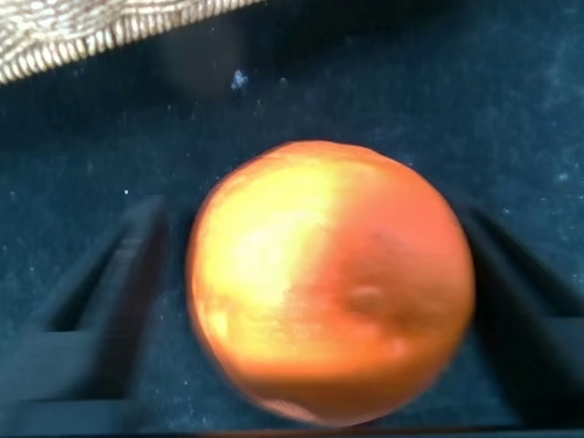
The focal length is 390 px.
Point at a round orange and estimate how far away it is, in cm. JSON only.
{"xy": [330, 263], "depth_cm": 7.5}
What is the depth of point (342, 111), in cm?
13.9
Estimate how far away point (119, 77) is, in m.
0.135
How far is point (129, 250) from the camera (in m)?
0.100
